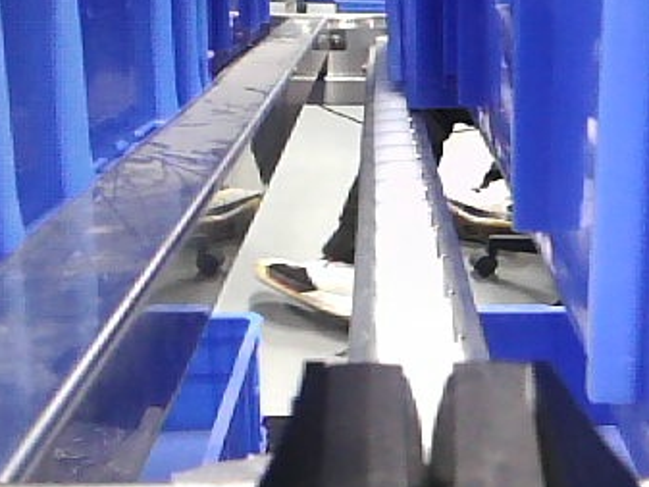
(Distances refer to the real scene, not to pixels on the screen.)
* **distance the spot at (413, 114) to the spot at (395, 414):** 19.2 inches.
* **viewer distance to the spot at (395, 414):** 3.7 inches.
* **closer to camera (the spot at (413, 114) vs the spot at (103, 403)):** The spot at (103, 403).
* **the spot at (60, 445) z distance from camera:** 8.9 inches.
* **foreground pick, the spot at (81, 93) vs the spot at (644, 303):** The spot at (644, 303).
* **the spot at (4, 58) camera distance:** 10.4 inches.
